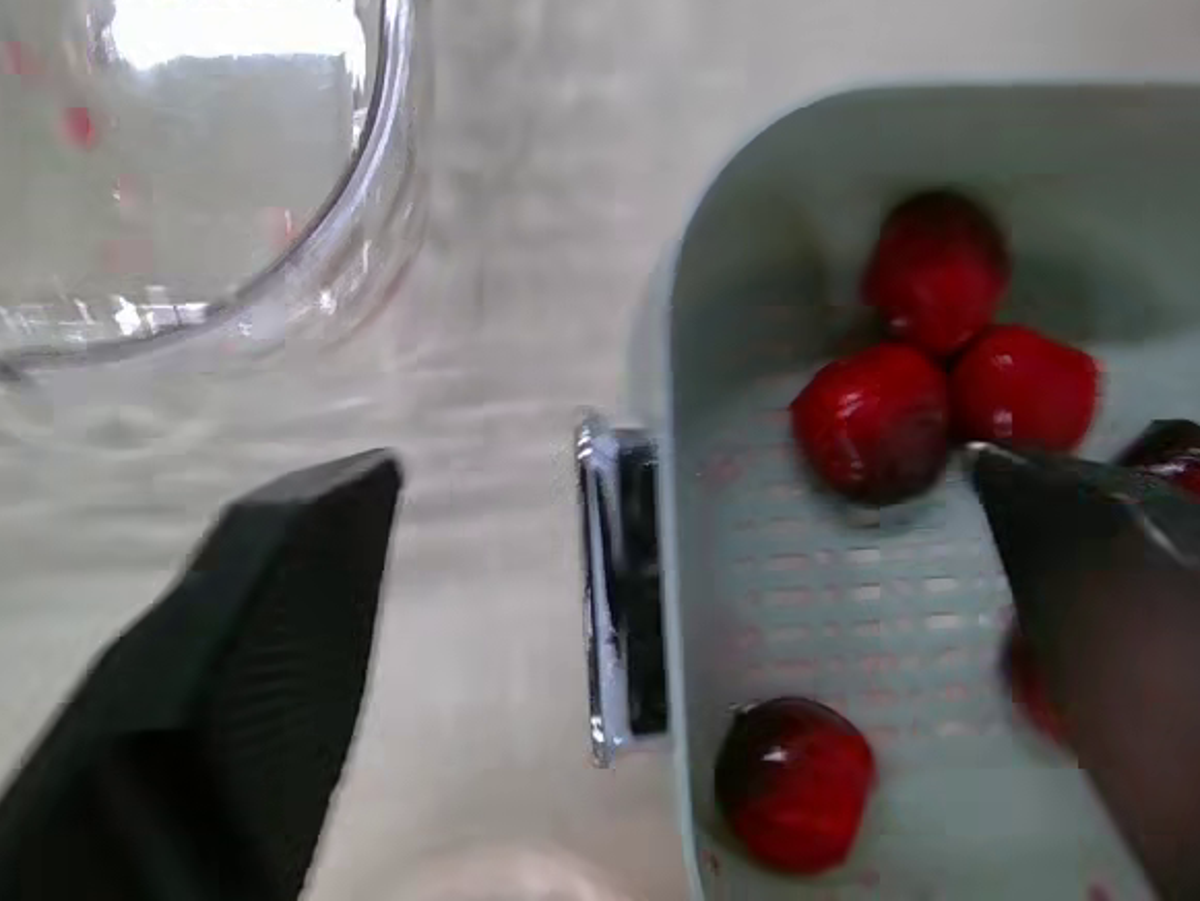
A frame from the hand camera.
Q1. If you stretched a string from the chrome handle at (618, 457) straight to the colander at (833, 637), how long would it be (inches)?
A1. 3.3

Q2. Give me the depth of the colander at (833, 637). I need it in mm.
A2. 163

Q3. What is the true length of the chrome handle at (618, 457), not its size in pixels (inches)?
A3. 1.6

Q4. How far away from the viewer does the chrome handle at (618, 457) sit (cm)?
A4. 10.2

